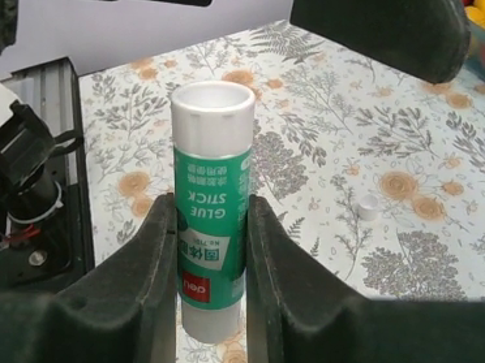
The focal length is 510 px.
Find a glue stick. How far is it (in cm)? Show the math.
Position in the image: (211, 109)
Edge pixels: (177, 212), (247, 212)
Size in pixels = 247 − 177 = 70 px
Physical size ≈ 1.7 cm
Distance from the camera = focal length × physical size / size in pixels = 510 × 1.7 / 70 = 12.4 cm
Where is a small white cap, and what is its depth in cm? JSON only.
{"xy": [209, 327], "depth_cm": 13.7}
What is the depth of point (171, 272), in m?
0.090
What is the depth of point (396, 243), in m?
0.503
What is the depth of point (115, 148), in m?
0.667
